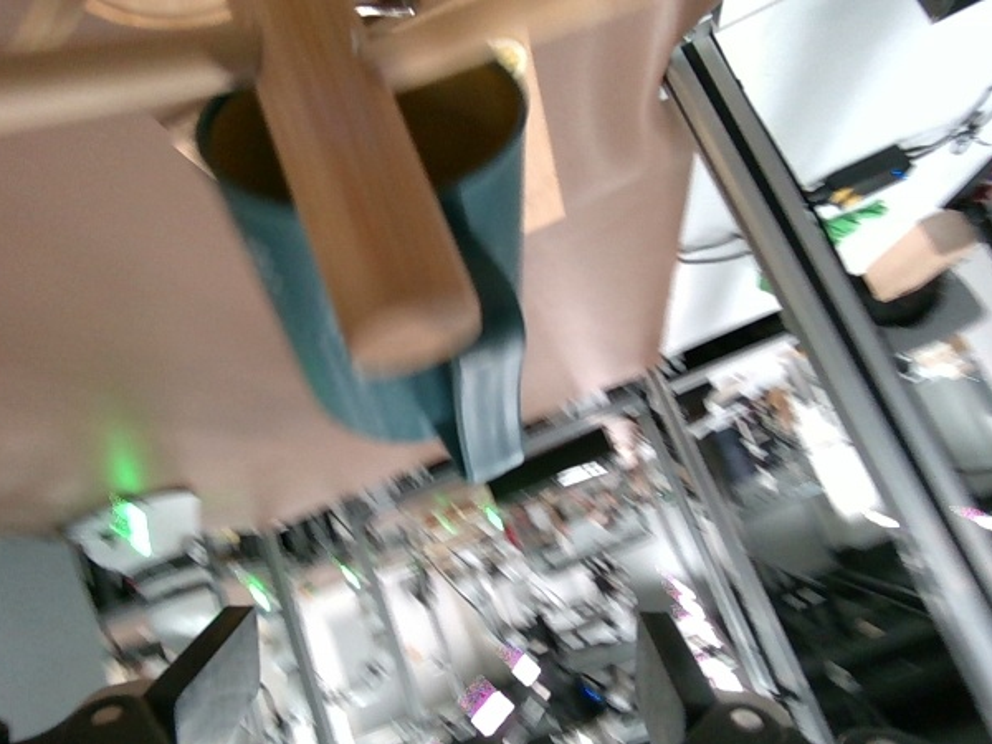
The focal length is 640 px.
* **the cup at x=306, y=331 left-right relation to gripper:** Left.
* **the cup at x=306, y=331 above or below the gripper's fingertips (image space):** Above.
